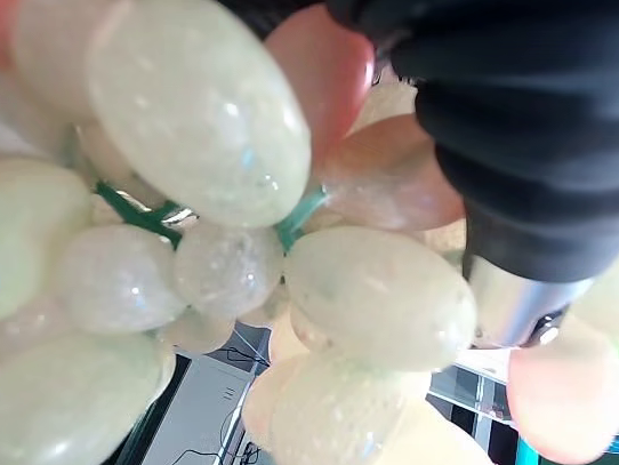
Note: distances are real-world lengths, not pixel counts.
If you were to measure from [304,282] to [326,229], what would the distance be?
0.040 ft

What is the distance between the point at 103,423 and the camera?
2.60 inches

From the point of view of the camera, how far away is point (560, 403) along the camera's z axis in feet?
0.271

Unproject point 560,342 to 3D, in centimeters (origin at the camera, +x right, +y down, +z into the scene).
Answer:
(5.8, 2.5, 8.0)

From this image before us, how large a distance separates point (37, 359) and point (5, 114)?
0.147 ft

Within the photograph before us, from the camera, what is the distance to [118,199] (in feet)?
0.233

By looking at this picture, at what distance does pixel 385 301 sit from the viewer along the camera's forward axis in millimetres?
66

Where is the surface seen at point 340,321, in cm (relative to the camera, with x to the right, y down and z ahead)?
(0.6, 1.8, 7.0)

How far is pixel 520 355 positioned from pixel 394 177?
0.055 m

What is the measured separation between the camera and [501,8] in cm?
4.3

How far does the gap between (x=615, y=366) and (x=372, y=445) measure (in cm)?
6.0

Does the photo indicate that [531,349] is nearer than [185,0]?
No

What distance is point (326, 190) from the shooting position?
7.1 cm

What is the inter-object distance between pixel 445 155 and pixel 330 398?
0.164 feet

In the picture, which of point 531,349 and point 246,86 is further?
point 531,349

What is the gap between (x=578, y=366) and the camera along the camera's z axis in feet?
0.262

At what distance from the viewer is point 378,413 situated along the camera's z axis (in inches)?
2.67

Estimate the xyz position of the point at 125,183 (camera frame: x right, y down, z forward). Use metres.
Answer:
(-0.035, -0.009, 0.069)

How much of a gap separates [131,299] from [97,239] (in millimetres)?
13

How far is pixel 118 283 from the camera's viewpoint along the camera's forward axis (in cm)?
6.8
